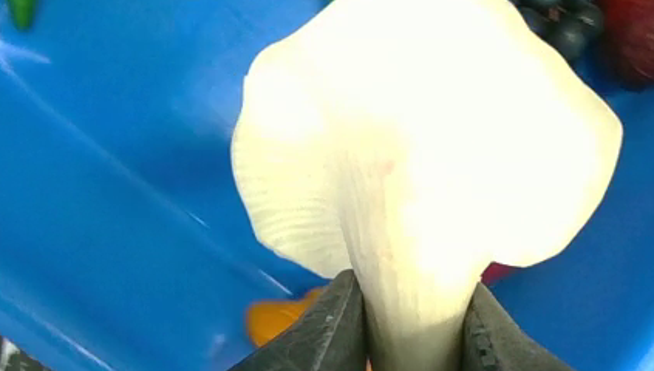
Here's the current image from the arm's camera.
**Question:** So which is further, the spot at pixel 435,3 or the spot at pixel 517,296? Answer in a sentence.
**Answer:** Looking at the spot at pixel 435,3 and the spot at pixel 517,296, the one further back is the spot at pixel 517,296.

**Question:** By what amount is the spot at pixel 215,25 deeper than the spot at pixel 339,105, in cm? Answer in a sentence.
**Answer:** Measured from the camera, the spot at pixel 215,25 sits behind the spot at pixel 339,105 by 17.6 cm.

**Question:** So which is further, the spot at pixel 653,190 or the spot at pixel 591,108? Answer in a sentence.
**Answer:** Comparing how far the spot at pixel 653,190 and the spot at pixel 591,108 are from the camera, the farther is the spot at pixel 653,190.

**Question:** the camera and the spot at pixel 59,257 more than 35 cm apart? True or false?
**Answer:** false

**Question:** The spot at pixel 215,25 to the spot at pixel 59,257, how far, in cm? Answer in a sentence.
**Answer:** In the real scene, the spot at pixel 215,25 and the spot at pixel 59,257 are separated by 13.6 cm, point to point.

**Question:** Can you measure the spot at pixel 591,108 to the spot at pixel 435,3, in cm? Answer in a sentence.
**Answer:** The distance separating the spot at pixel 591,108 and the spot at pixel 435,3 is roughly 3.7 cm.

